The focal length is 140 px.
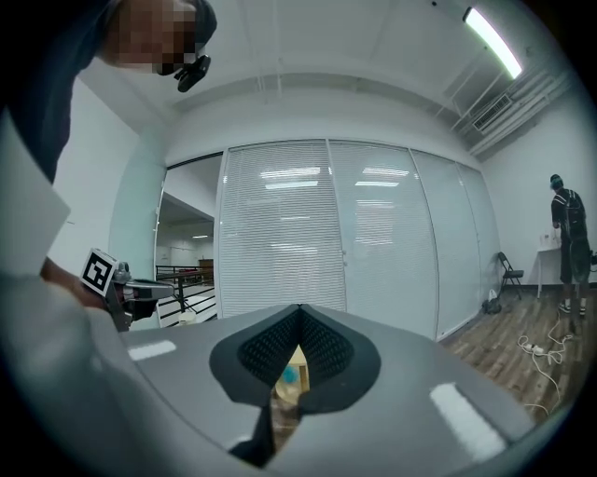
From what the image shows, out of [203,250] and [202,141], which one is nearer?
[202,141]

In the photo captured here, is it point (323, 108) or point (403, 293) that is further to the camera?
point (323, 108)

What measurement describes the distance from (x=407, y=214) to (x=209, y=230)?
5.230 meters

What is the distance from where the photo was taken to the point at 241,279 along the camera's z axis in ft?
3.819

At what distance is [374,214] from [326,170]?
0.651 metres

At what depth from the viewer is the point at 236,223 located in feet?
4.042

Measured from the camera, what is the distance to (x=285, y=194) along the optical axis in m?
1.283

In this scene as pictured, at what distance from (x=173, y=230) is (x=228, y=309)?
523.5 cm

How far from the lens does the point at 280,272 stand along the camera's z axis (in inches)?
46.49

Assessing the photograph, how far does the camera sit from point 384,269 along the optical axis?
45.84 inches

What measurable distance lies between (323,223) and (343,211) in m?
0.229

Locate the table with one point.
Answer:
[297, 357]

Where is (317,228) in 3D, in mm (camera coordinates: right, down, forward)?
(162, -67, 1238)

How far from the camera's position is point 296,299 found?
114.8 cm

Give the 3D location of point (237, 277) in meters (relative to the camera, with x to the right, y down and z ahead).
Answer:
(-0.549, 0.364, 1.165)

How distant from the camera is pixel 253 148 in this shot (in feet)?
4.435

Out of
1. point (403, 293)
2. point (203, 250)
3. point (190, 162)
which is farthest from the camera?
point (203, 250)

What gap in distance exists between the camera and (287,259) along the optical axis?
1198mm
